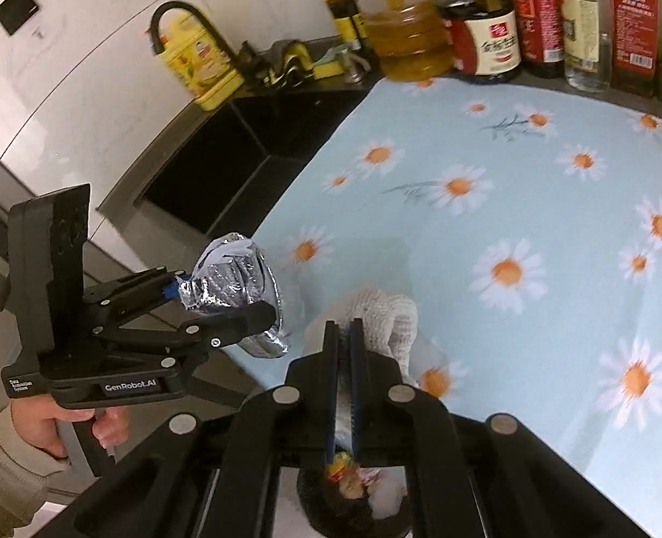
What's the depth to the spot at pixel (89,230)?
approx. 0.599 meters

Quick one: the spot at pixel (346,106) or the spot at pixel (160,282), which is farther out from the camera?
the spot at pixel (346,106)

Is the spot at pixel (122,270) set back farther from the camera than the spot at pixel (521,150)? Return a boolean.
true

What depth does the camera see the spot at pixel (217,275) at?
approx. 0.175 meters

What's the distance to the spot at pixel (111,53) from the camera position?
approx. 0.469 meters

What distance is there between the spot at pixel (111,53) and the spot at pixel (122,270)?
approx. 0.510 meters

